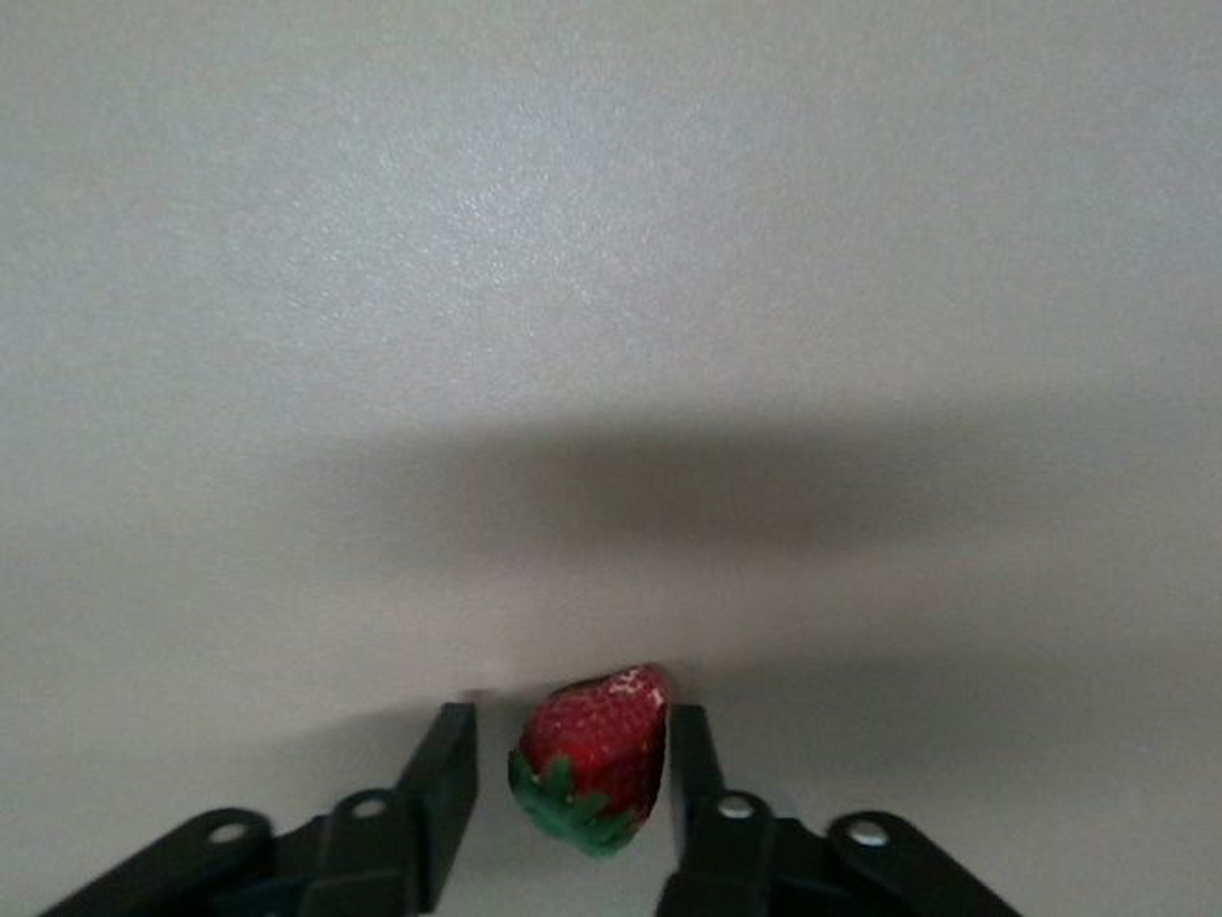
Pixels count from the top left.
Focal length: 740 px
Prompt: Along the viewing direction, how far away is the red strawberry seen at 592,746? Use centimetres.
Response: 13.9 centimetres

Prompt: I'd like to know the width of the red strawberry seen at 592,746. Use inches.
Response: 1.1 inches

